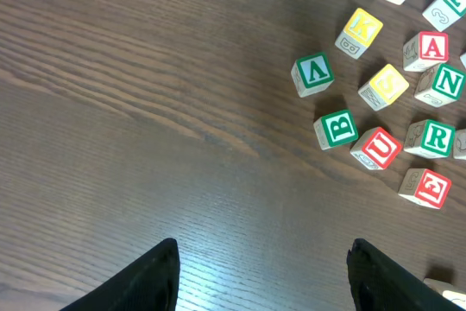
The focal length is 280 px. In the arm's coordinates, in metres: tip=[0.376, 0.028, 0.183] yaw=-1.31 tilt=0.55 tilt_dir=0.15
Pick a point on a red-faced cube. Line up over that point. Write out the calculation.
Red-faced cube: at (425, 187)
Going straight down, the gripper lands at: (247, 206)
Gap right in the image ≈ 0.167 m
Gap up in the image ≈ 0.023 m
Image right, in the arm's axes = (cos(yaw), sin(yaw)) = (cos(-1.31), sin(-1.31)) = (0.258, -0.966)
Image up, in the arm's axes = (-sin(yaw), cos(yaw)) = (0.966, 0.258)
Move = gap right · image right + gap up · image up = 0.167 · (0.258, -0.966) + 0.023 · (0.966, 0.258) = (0.065, -0.155) m
Goal = tip + move = (0.376, 0.028) + (0.065, -0.155) = (0.441, -0.127) m
Length of the move = √(0.065² + (-0.155)²) = 0.168 m
Lined up before the move (within 0.02 m)? 0.168 ≥ 0.02, so no
